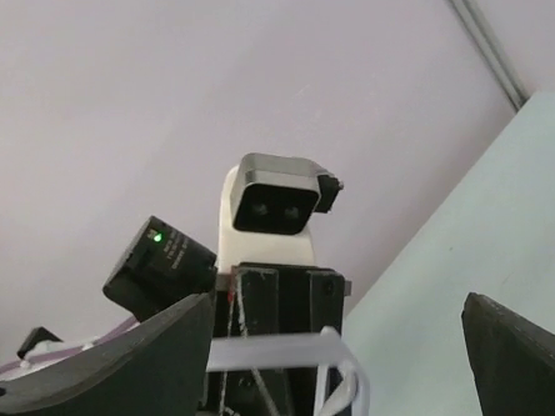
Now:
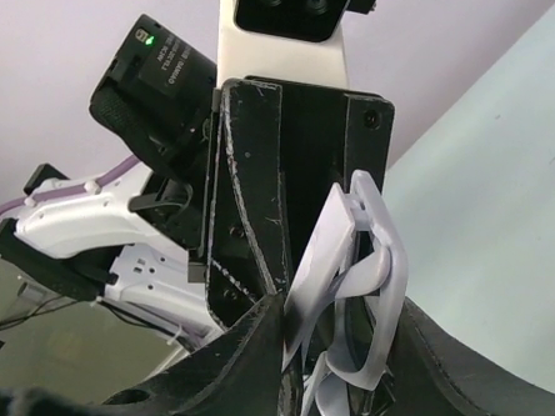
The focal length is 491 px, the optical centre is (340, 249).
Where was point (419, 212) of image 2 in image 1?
[390, 342]
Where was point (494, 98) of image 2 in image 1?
[445, 232]
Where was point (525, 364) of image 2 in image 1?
out of view
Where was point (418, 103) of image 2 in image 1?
[379, 241]
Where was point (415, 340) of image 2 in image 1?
on the gripper
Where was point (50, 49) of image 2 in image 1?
[44, 219]
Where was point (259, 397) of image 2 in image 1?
on the gripper
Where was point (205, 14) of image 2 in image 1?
[184, 181]
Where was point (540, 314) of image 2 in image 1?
out of view
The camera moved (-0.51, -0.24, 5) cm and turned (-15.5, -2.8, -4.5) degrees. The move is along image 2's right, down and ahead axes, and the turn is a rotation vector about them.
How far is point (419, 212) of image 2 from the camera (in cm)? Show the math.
Same point in image 1: (390, 342)
Lens distortion: small
Corrected for the turn = (390, 342) rotated by (15.5, 2.8, 4.5) degrees = (411, 213)
Disparity in x = 411 - 419 = -8 px, too small to triangulate
Estimated depth: about 75.0 cm
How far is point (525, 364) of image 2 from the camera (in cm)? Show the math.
Same point in image 1: out of view, so can't triangulate
Estimated depth: about 52.6 cm
